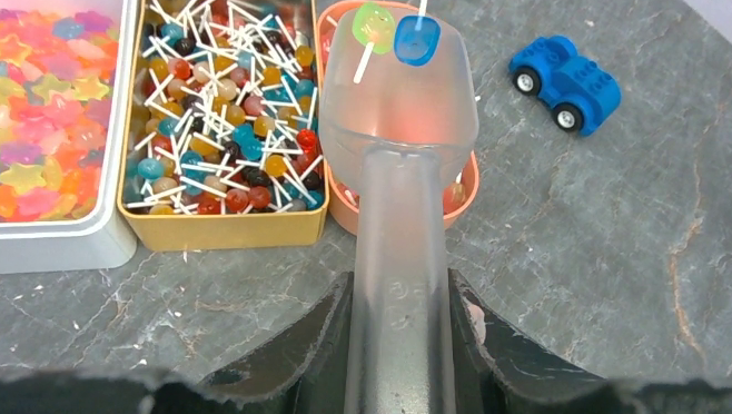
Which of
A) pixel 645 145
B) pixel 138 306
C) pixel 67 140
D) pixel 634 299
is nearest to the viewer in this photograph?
pixel 138 306

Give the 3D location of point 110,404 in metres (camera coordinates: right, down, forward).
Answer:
(-0.018, 0.014, 0.035)

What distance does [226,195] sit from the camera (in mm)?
307

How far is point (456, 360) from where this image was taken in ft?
0.312

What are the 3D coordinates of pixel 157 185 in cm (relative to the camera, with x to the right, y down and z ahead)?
(-12.5, -1.3, 30.2)

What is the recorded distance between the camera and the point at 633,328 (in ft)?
1.103

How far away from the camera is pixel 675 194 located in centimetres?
39.9

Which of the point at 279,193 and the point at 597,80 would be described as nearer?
the point at 279,193

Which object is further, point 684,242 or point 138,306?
point 684,242

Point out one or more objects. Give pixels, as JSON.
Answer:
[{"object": "clear scoop", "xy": [399, 100]}]

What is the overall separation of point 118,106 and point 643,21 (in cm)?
50.9

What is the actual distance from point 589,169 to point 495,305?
0.157m

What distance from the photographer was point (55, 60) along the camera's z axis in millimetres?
338

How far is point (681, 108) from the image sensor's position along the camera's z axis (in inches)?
17.66

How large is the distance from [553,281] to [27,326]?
13.14 inches

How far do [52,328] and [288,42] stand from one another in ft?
0.794

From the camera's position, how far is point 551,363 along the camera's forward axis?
0.077 metres

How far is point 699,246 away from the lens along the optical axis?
379mm
